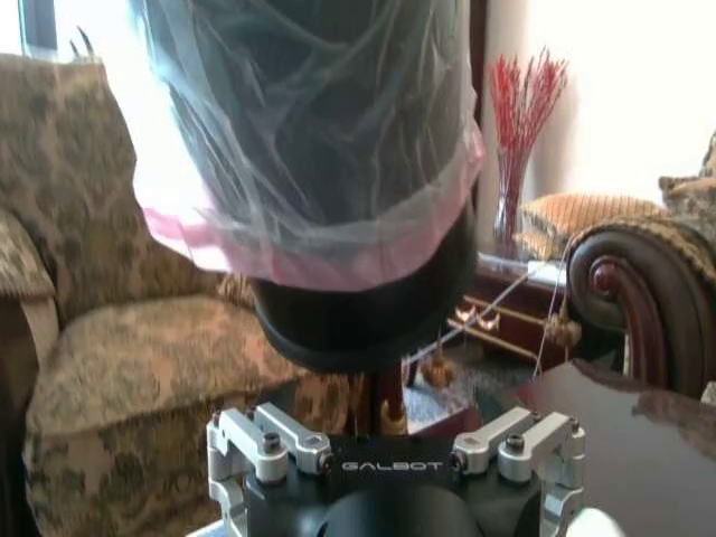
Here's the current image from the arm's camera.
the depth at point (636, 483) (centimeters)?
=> roughly 33.3cm
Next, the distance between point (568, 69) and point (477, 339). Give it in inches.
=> roughly 48.5in
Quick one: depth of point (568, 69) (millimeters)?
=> roughly 1867mm
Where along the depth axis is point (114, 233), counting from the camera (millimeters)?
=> roughly 1011mm
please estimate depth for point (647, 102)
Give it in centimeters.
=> roughly 159.6cm
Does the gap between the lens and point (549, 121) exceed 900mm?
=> yes
